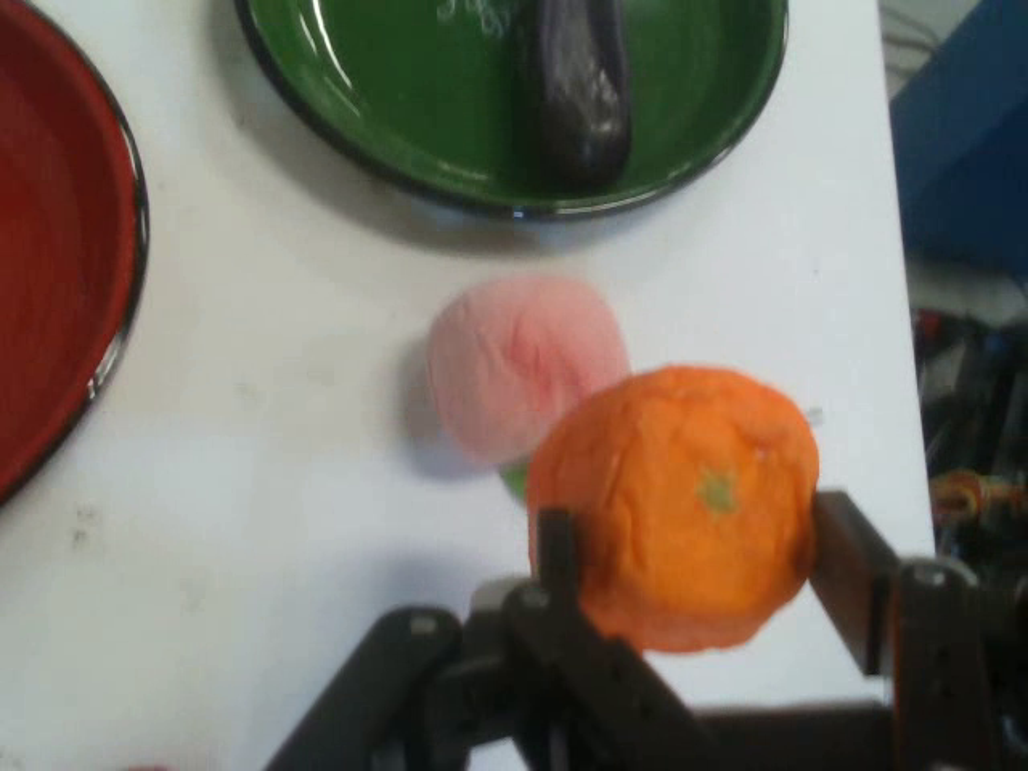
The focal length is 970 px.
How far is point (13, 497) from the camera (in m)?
0.30
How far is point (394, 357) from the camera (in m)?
0.36
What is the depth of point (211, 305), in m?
0.35
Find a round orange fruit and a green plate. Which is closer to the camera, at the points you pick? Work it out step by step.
Round orange fruit: at (683, 469), depth ≈ 17.1 cm
Green plate: at (415, 87), depth ≈ 39.4 cm
Depths: 17.1 < 39.4
Closer: round orange fruit
